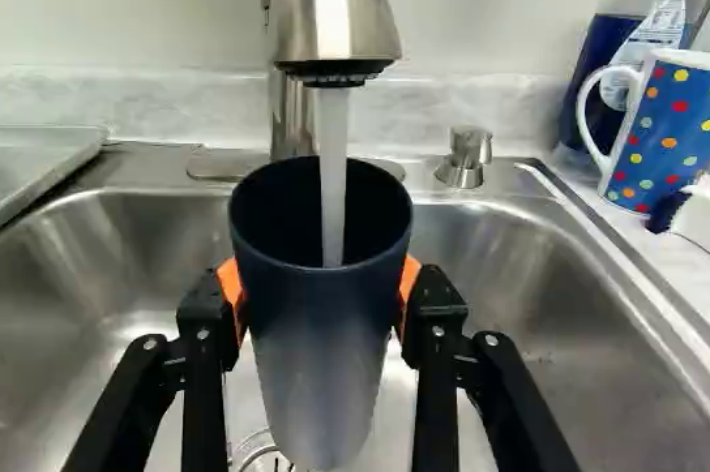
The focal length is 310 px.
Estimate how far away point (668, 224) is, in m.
0.28
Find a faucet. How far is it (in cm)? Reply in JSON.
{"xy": [334, 4], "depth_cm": 10.7}
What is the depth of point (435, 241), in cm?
35.4
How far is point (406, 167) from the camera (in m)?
0.39
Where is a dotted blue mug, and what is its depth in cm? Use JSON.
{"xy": [670, 132], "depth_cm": 26.6}
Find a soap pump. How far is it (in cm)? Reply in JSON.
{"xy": [462, 157], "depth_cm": 34.4}
